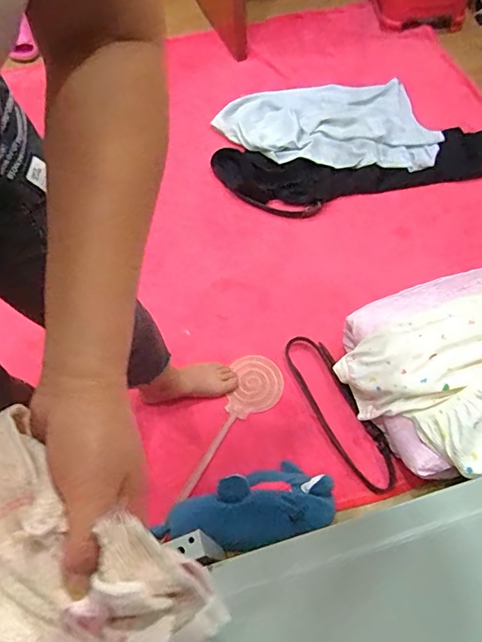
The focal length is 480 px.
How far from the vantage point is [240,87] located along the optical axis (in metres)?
1.729

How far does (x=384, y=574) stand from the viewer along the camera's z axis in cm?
36.3

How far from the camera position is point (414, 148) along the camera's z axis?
4.985 feet

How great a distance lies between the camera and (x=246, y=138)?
5.117ft

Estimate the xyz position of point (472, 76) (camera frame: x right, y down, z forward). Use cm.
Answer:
(87.3, -92.3, 179.3)

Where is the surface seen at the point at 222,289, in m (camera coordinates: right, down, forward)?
(-0.052, -0.090, 1.350)

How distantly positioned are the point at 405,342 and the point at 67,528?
34.72 inches

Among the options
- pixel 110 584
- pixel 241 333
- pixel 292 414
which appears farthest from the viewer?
pixel 241 333

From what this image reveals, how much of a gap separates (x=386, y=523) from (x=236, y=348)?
2.925 feet

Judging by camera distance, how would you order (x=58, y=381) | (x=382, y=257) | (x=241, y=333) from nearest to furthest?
(x=58, y=381) < (x=241, y=333) < (x=382, y=257)

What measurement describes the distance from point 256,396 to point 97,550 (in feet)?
3.053

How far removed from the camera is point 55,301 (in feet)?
0.959

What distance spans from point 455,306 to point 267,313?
484mm

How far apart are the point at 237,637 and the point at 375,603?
0.351 ft

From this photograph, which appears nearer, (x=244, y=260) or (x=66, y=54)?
(x=66, y=54)

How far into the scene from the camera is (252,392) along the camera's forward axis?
1.179 metres

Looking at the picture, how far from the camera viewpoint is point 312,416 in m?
1.159

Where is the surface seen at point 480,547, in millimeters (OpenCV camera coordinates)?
(184, 174, 365)

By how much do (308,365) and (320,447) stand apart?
0.688 feet

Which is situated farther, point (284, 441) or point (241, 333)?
point (241, 333)

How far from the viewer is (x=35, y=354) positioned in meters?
1.235

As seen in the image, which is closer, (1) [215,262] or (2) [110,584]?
(2) [110,584]

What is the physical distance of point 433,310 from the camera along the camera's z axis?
104.4 cm
